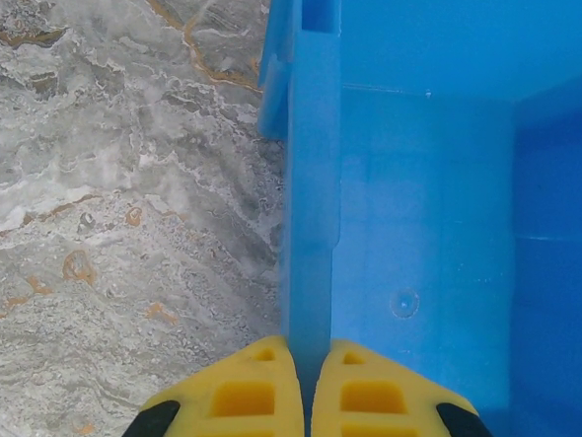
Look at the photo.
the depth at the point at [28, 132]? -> 179 mm.
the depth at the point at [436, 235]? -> 202 mm.
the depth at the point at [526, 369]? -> 195 mm.
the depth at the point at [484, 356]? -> 205 mm.
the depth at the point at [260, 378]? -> 71 mm.
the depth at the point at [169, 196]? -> 187 mm.
